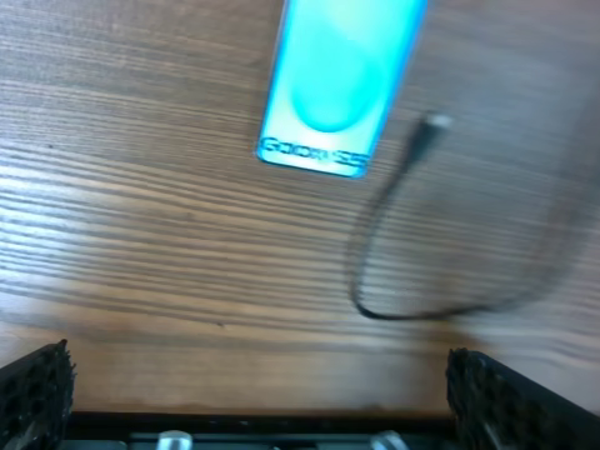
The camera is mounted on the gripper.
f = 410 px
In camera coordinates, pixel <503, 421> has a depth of 82 millimetres.
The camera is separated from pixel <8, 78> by 198 millimetres.
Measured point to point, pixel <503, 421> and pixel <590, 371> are 442 millimetres apart.
